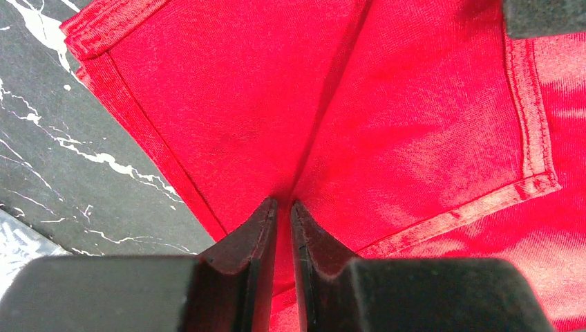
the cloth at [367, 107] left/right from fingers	right: 0.034 meters
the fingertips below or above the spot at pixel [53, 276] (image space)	above
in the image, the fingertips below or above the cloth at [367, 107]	below
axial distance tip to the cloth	0.012 meters
